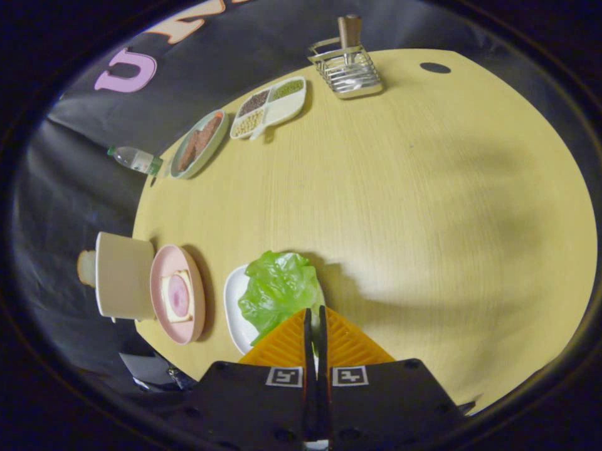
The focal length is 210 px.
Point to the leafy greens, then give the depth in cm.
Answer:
(279, 291), 18.0 cm

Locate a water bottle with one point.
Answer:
(135, 160)

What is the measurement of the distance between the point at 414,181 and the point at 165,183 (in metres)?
0.627

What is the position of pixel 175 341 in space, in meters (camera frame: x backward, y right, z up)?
(-0.277, -0.250, -0.249)

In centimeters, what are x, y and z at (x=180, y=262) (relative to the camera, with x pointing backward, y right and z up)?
(-33.2, -22.5, -7.5)

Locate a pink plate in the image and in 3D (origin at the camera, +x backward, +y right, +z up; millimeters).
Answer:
(193, 326), at (-253, -173, -176)

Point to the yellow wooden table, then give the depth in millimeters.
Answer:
(426, 207), 176 millimeters

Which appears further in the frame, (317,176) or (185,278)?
(185,278)

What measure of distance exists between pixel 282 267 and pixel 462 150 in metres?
0.246

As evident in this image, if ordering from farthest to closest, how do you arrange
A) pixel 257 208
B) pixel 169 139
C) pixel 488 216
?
pixel 169 139 > pixel 257 208 > pixel 488 216

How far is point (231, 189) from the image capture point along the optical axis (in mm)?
320

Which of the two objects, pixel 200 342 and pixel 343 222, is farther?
pixel 200 342

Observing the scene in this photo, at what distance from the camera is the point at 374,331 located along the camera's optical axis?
0.554 ft

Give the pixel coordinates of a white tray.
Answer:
(233,300)

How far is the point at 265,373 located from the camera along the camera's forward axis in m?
0.062

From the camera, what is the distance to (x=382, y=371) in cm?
5.8

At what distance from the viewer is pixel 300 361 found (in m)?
0.077

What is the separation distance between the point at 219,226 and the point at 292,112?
238 mm

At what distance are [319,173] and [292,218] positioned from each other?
0.073 m

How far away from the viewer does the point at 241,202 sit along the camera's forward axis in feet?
0.979

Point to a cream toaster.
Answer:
[124, 275]

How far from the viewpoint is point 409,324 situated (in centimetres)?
15.4

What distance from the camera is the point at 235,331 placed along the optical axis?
23.1cm
